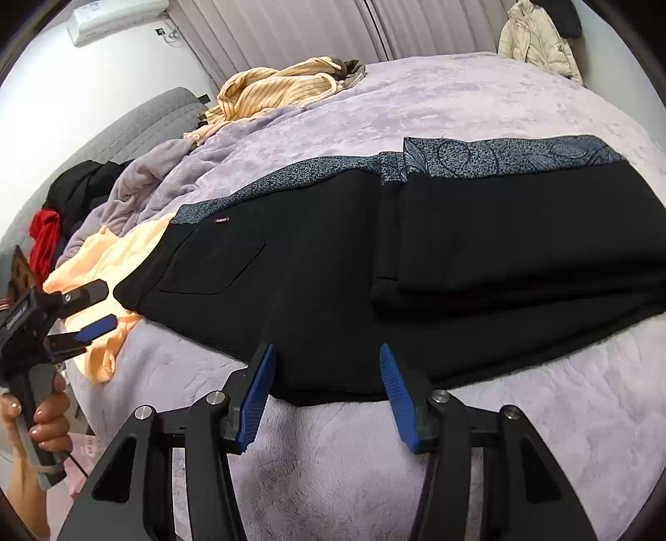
- Need depth of point (462,288) from the camera. [metres] Answer in JSON.
- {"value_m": 0.109}
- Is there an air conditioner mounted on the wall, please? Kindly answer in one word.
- Yes
- Camera distance of point (262,219)? [metres] Answer in JSON.
- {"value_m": 0.235}
- Need the closer of point (125,179) and point (200,225) to the camera. Answer in JSON.
- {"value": "point (200,225)"}
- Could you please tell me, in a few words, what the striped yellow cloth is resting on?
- On the bed.
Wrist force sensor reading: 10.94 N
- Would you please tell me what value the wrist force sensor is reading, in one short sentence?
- The wrist force sensor reads 10.94 N.
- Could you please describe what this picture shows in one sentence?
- A folded black garment with a patterned waistband lies on a bed with a pale lavender cover, with other clothes around it and black grippers with blue tips in the foreground.
- I wonder if point (292,96) is further away from the camera than the pants seen at (333,271). Answer in JSON.
- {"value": true}
